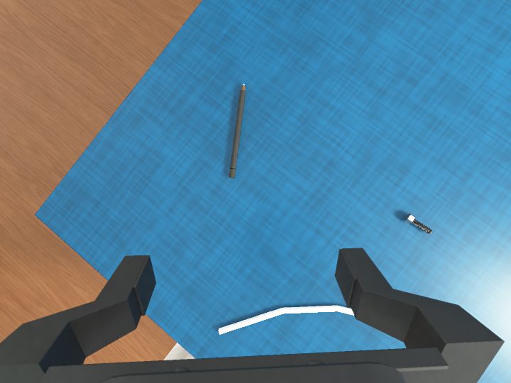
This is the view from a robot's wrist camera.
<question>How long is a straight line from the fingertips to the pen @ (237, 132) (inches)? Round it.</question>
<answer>9 inches</answer>
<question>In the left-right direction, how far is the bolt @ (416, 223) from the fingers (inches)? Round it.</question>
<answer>right by 7 inches</answer>
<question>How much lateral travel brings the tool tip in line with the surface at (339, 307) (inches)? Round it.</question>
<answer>right by 4 inches</answer>
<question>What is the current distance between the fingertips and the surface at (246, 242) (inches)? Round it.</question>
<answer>8 inches</answer>
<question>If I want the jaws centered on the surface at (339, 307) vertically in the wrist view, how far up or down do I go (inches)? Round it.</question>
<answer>down by 7 inches</answer>
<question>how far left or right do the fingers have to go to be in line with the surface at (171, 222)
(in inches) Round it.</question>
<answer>left by 3 inches</answer>
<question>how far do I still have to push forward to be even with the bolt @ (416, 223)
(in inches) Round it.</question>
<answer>6 inches</answer>
